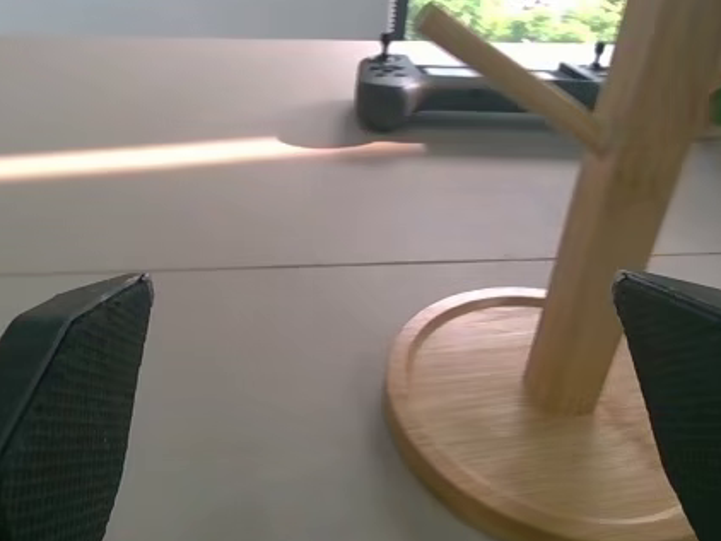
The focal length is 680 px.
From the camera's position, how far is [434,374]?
0.255 m

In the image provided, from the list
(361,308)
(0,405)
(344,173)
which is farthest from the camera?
(344,173)

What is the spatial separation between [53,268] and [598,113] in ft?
0.786

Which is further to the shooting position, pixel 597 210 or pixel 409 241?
pixel 409 241

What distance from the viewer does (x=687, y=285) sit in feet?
0.295

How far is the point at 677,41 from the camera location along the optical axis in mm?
174

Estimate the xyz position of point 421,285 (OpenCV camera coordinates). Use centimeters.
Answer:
(2.9, 0.7, 32.7)

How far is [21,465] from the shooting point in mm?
61

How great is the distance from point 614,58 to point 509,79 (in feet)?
0.094

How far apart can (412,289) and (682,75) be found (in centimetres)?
16.7

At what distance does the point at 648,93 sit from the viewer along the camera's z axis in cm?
18.2

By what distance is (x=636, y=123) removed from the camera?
18.6cm

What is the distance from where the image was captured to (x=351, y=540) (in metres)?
0.197

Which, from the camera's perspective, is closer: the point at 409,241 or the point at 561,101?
the point at 561,101

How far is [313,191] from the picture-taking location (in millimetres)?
411

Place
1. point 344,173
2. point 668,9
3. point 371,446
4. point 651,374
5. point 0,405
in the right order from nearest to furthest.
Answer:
point 0,405, point 651,374, point 668,9, point 371,446, point 344,173

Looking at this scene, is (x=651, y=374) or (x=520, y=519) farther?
(x=520, y=519)

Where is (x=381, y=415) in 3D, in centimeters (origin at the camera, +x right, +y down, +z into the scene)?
(0.7, 5.2, 24.6)

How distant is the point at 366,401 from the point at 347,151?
0.850 feet

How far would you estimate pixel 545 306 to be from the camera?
23.5 cm

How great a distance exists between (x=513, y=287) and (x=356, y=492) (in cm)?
15.4

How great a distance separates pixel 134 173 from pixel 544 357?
27.5 cm

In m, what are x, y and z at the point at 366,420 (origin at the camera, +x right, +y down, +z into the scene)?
(0.002, 0.053, 0.243)
